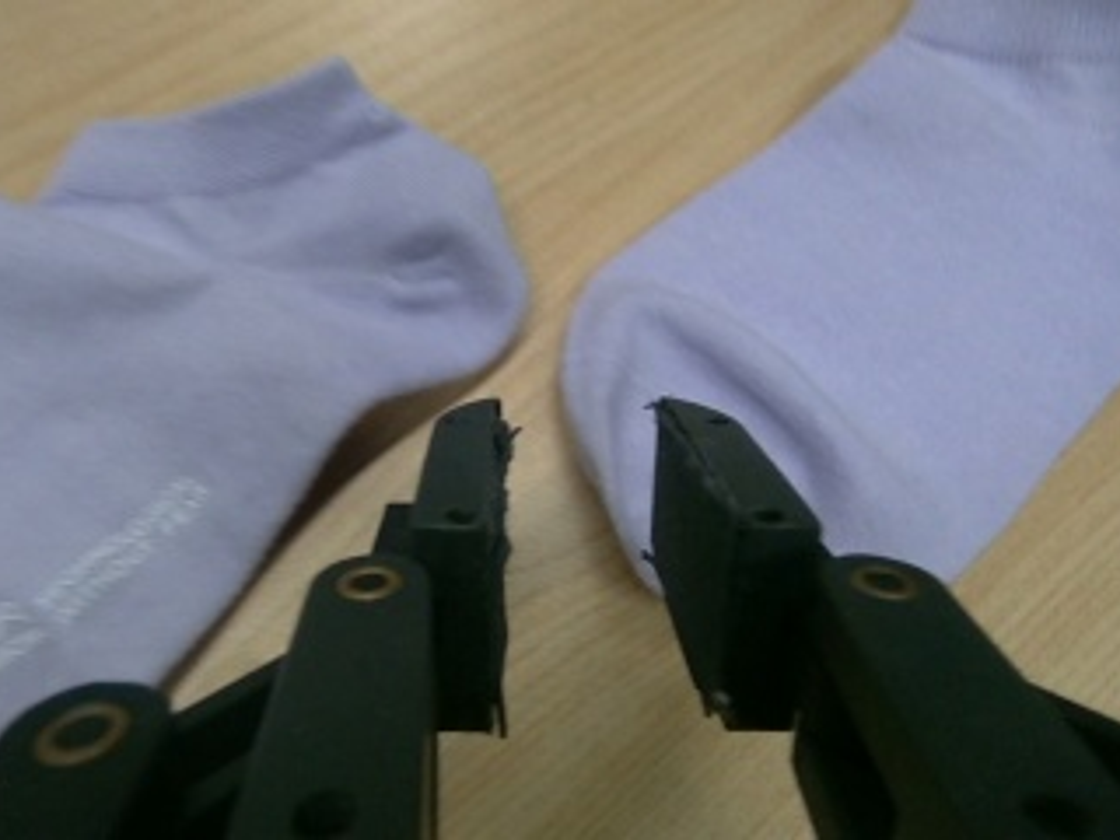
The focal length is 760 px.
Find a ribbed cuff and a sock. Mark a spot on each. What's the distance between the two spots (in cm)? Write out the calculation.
Ribbed cuff: pixel (208, 148), depth: about 14.6 cm
Sock: pixel (29, 495), depth: about 12.7 cm
Gap across the image: about 6.9 cm
Depth gap = 14.6 - 12.7 = 1.9 cm
Distance = sqrt(gap across the image^2 + depth gap^2) = sqrt(6.9^2 + 1.9^2) = 7.2 cm
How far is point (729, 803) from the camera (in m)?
0.116
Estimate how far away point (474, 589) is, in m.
0.077
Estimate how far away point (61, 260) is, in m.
0.137
